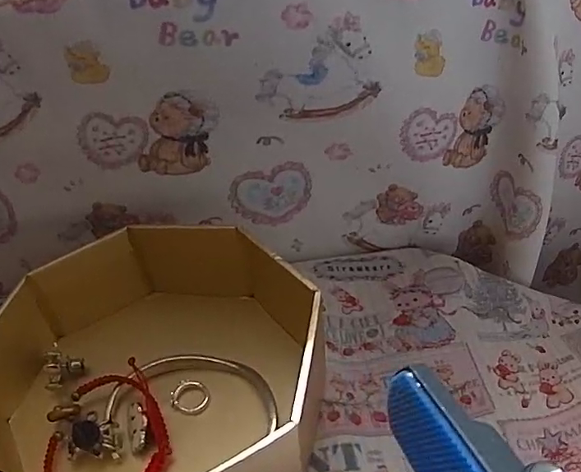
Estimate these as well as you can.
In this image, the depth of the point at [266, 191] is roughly 0.22 m.
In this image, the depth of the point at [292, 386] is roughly 0.18 m.
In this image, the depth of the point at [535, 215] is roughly 0.22 m.
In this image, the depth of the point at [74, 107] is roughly 0.18 m.
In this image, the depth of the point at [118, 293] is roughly 0.21 m.
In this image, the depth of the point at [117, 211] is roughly 0.21 m.
